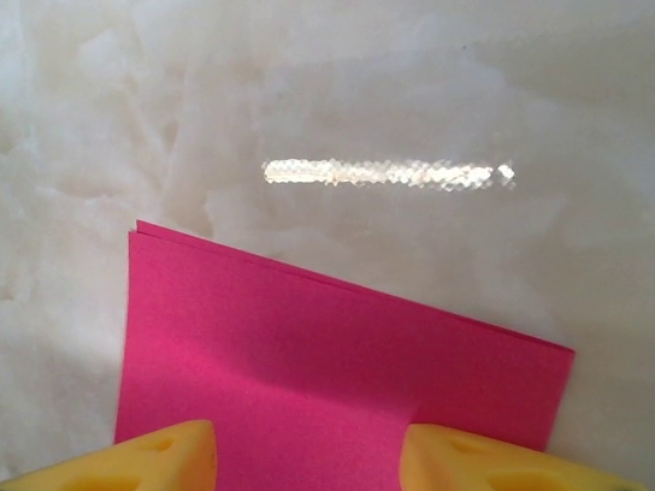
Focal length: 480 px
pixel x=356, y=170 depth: 8.3 centimeters
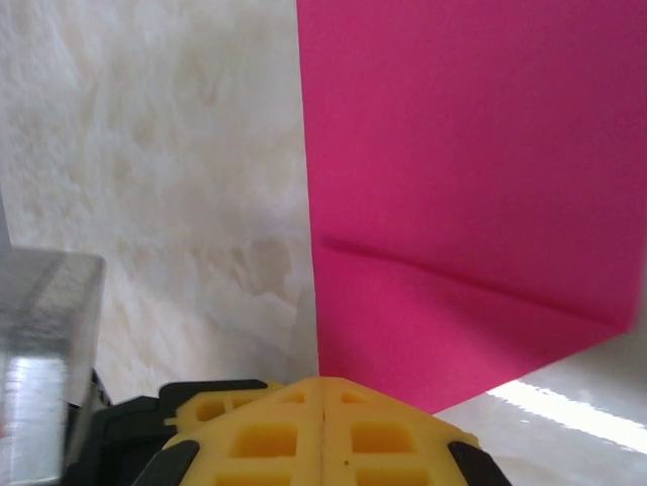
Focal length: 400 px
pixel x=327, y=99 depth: 12.9 centimeters
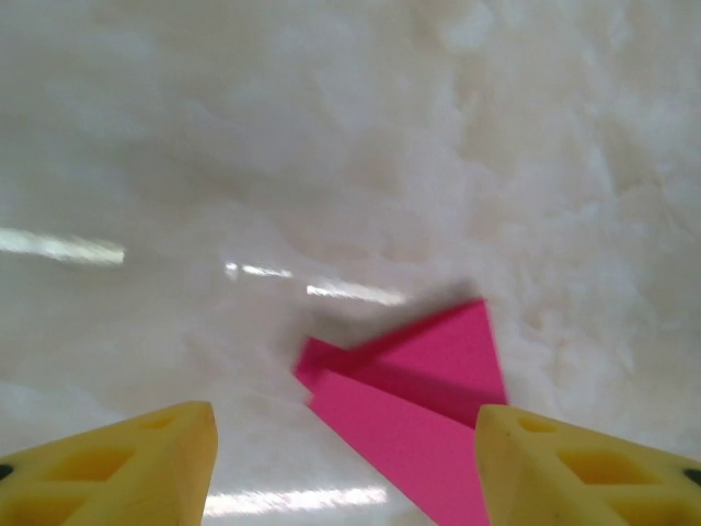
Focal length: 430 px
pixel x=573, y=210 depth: 19.1 centimeters
